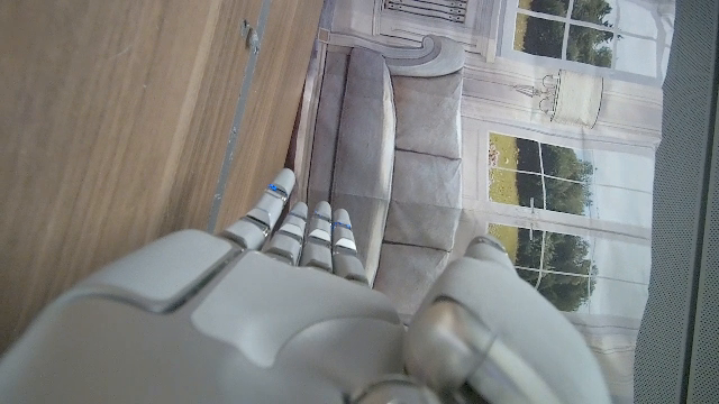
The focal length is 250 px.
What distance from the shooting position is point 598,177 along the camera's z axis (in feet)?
1.815

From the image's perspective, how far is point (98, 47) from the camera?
104 mm

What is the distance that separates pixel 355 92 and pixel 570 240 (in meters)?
0.538

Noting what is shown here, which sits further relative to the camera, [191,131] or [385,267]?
[385,267]

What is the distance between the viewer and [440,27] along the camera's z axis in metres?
0.552

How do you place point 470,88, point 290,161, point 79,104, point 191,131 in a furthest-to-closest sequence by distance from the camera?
point 470,88 → point 290,161 → point 191,131 → point 79,104

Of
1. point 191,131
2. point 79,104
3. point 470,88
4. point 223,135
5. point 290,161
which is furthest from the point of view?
point 470,88

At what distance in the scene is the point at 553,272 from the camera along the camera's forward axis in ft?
1.697

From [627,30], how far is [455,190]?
558 millimetres

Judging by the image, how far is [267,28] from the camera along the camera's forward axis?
274mm

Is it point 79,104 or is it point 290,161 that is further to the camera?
point 290,161

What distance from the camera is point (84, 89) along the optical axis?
4.01 inches

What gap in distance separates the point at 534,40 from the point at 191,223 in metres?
0.745

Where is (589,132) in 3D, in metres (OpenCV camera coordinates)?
(0.543, -0.161, 0.576)

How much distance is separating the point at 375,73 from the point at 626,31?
23.61 inches

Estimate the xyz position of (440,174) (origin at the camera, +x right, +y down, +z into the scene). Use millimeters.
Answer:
(177, -64, 511)

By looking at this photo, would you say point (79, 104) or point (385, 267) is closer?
point (79, 104)

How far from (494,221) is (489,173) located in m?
0.095

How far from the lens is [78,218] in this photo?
4.36 inches

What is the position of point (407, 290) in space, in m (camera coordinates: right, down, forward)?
(0.114, 0.163, 0.535)

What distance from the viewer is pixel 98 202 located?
119 mm

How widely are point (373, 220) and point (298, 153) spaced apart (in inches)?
7.78

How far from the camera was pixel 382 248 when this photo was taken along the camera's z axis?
0.529 metres
